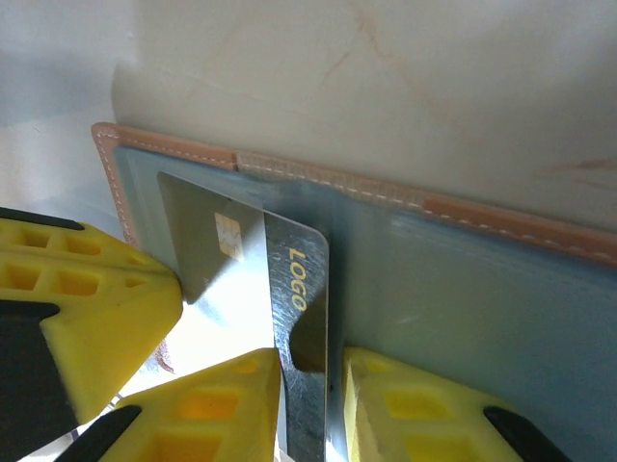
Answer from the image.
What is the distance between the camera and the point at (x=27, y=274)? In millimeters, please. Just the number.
96
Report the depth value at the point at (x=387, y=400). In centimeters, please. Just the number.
6.9
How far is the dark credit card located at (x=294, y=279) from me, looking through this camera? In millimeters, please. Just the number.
82
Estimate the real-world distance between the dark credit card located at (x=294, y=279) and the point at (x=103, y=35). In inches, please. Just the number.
3.2
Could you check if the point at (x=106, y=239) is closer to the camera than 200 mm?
yes
